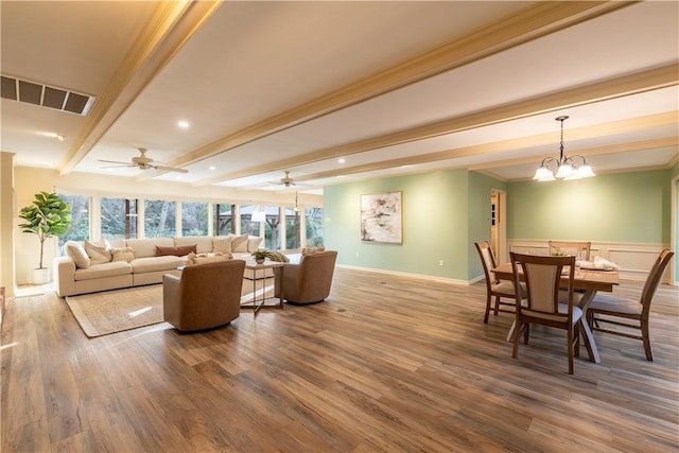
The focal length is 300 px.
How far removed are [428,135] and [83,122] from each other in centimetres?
426

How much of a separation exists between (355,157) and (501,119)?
105 inches

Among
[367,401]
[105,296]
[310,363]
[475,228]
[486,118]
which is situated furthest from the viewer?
[475,228]

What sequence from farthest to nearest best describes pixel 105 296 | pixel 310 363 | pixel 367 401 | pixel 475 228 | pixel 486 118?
1. pixel 475 228
2. pixel 105 296
3. pixel 486 118
4. pixel 310 363
5. pixel 367 401

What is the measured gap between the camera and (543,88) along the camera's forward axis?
268 centimetres

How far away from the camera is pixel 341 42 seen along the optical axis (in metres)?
2.05

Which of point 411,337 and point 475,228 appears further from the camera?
point 475,228

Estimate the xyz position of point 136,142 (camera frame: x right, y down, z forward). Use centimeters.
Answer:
(-304, -126, 445)

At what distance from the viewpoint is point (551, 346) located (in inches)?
119

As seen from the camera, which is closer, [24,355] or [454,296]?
[24,355]

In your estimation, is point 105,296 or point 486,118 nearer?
point 486,118

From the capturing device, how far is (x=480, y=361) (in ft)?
8.91

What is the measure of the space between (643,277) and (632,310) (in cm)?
468

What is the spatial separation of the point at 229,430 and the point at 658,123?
5.02m

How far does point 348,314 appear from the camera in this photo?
13.5 feet

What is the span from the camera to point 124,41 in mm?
2123

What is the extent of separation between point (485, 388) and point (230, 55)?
315cm

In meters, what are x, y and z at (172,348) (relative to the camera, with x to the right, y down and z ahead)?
(-1.68, 1.22, 2.98)

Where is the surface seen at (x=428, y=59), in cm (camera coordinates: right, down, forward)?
(65, -123, 219)

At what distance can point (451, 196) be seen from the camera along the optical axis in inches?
242

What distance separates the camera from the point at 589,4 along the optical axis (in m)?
1.62

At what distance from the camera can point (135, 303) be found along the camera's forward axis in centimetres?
455

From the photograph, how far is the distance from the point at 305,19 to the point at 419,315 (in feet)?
11.7
